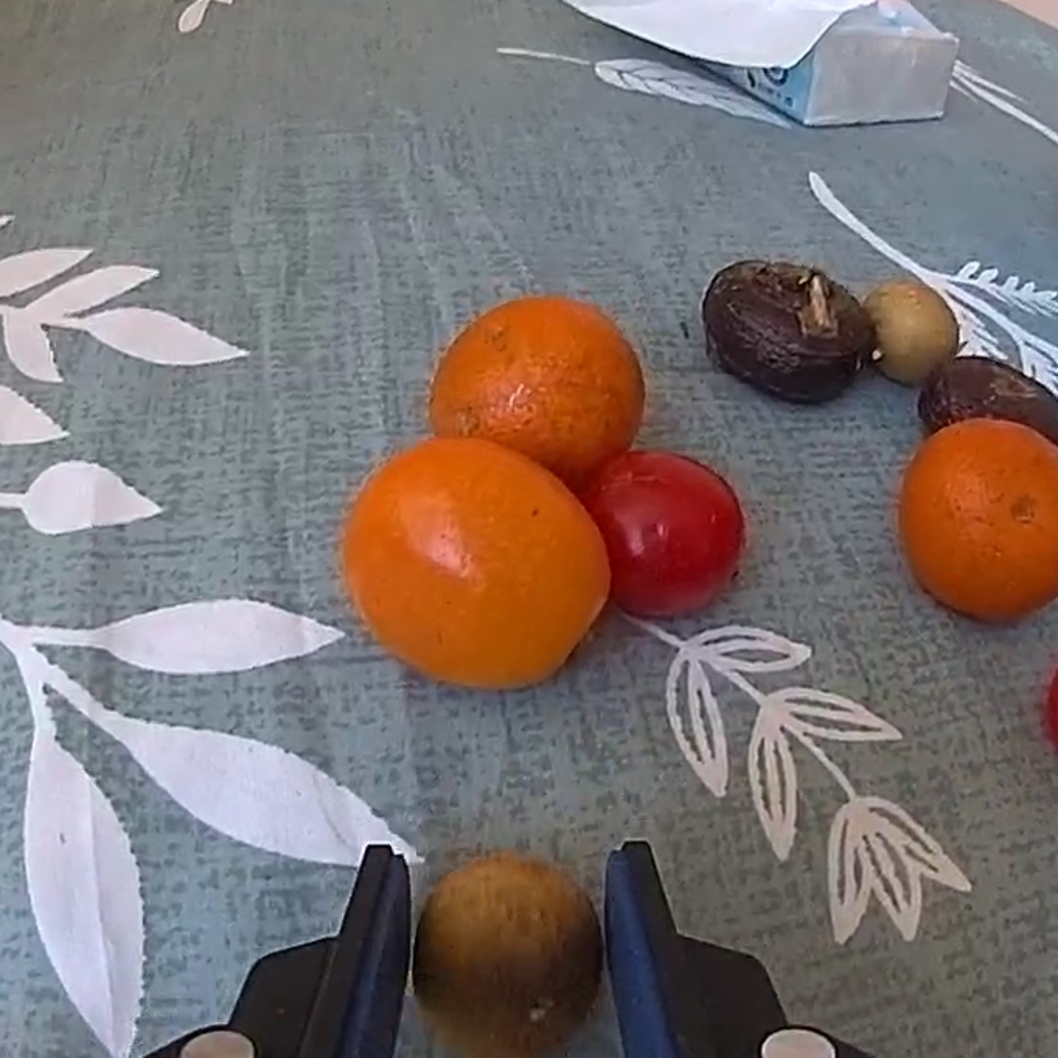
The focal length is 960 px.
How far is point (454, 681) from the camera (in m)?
0.148
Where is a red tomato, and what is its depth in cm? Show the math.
Position in the image: (675, 525)
Opposite edges: (646, 451), (693, 611)
Size in the image = √((693 - 646)² + (611 - 451)²) = 167 px
True size ≈ 2.8 cm
Distance = focal length · true size / size in the image = 960 · 2.8 / 167 = 16.1 cm
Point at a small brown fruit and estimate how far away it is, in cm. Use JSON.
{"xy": [917, 330], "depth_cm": 20.4}
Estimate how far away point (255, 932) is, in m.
0.129
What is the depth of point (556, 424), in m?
0.160
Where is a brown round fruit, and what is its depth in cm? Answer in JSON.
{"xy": [511, 932], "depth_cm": 10.9}
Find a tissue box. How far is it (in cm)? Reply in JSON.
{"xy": [883, 62], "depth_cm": 29.4}
